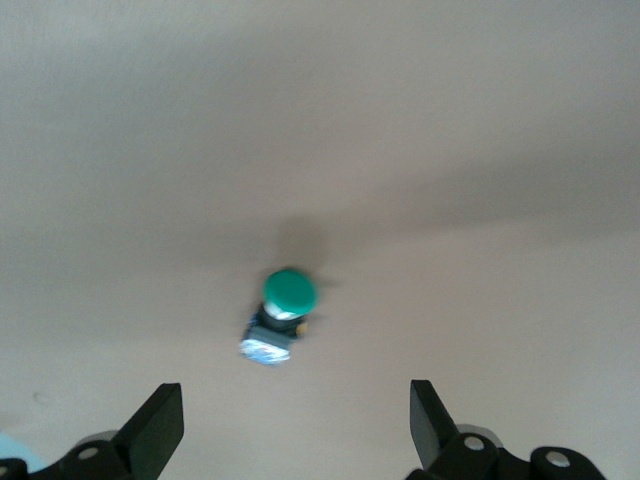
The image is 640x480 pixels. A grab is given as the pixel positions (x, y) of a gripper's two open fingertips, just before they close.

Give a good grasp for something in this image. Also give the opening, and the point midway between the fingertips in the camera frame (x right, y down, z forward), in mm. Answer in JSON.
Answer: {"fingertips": [[242, 300], [316, 326]], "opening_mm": 60, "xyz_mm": [-33, 53, 299]}

